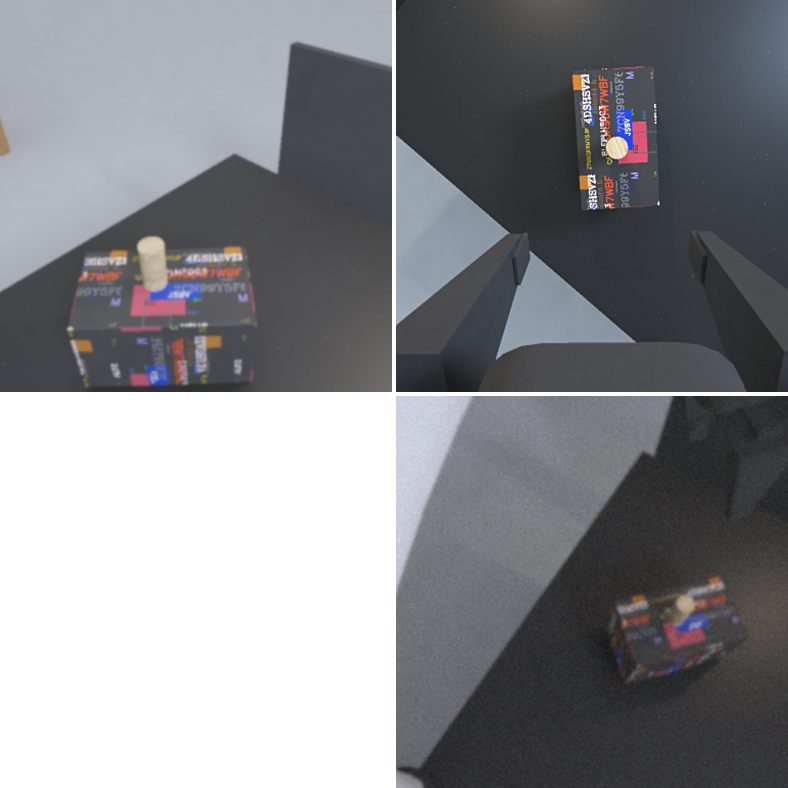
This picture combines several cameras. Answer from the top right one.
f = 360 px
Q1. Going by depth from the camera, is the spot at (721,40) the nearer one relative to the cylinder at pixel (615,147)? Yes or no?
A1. no

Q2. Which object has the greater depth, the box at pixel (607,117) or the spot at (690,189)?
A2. The spot at (690,189) lies farther out.

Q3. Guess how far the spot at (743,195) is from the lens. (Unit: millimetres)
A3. About 549 mm from the camera.

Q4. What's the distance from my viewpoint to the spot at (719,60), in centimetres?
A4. Somewhere near 52.1 cm.

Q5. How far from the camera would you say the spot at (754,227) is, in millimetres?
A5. It's 556 mm away.

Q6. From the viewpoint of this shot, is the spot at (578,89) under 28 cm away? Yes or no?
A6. no

